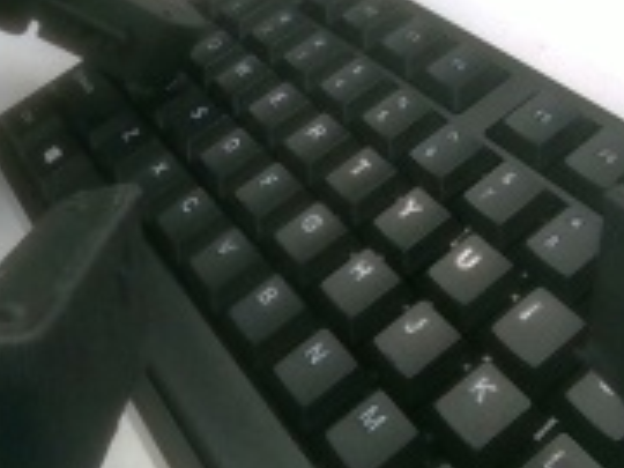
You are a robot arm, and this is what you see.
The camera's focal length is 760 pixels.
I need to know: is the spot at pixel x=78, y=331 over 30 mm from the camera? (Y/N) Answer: Y
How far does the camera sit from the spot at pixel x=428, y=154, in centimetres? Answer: 18.1 cm
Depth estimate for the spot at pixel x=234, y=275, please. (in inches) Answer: 6.9 in
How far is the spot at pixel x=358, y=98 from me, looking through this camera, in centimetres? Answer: 19.9 cm
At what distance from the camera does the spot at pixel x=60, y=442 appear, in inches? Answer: 2.8 in
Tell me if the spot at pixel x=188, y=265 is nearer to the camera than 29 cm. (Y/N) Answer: Y
